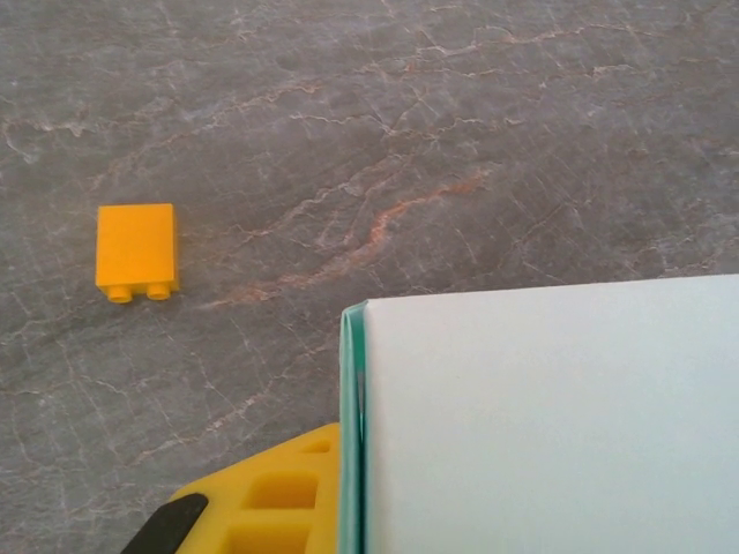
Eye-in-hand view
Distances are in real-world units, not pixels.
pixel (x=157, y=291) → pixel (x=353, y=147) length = 13.2 cm
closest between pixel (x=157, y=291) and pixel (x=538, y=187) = Pixel (x=157, y=291)
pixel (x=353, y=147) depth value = 26.0 cm
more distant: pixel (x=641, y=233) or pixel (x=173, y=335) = Pixel (x=641, y=233)
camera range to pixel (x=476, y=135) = 28.2 cm
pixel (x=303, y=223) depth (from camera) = 23.8 cm
